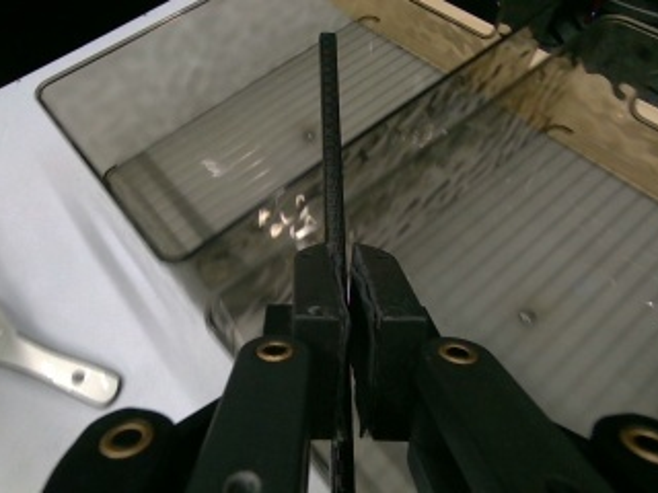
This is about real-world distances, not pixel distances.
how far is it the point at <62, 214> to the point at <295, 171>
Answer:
about 159 millimetres
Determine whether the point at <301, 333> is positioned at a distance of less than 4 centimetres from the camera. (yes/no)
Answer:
no
